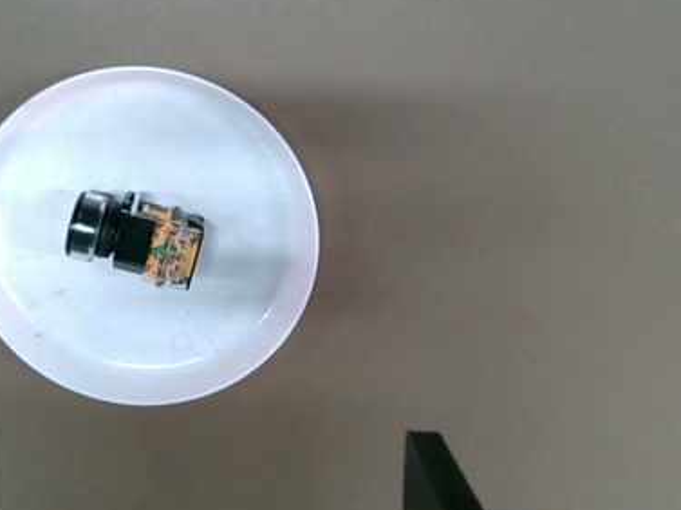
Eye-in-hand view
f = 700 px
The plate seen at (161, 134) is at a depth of fourteen inches.
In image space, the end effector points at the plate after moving up.
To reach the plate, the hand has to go left.
